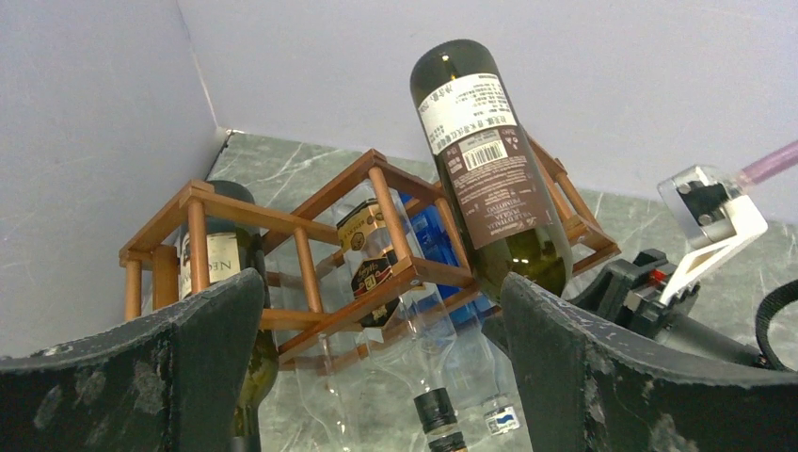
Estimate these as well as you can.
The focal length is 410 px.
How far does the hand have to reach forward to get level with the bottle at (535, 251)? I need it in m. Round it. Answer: 0.07 meters
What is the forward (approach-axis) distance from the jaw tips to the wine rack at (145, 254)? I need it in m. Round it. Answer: 0.14 meters
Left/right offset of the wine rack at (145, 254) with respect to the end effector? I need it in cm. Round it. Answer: left 23 centimeters
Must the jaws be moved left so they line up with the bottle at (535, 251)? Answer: no
